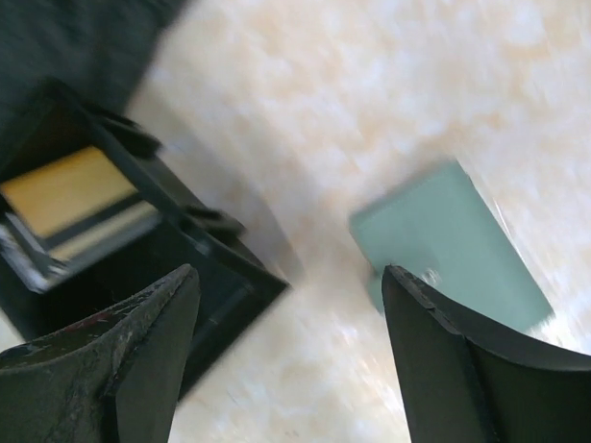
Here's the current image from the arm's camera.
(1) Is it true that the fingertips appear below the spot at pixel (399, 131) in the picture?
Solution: Yes
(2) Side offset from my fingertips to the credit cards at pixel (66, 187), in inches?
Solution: Left by 5.7 in
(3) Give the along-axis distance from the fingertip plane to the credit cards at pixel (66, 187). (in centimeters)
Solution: 10.0 cm
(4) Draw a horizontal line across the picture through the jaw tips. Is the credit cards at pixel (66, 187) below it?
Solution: No
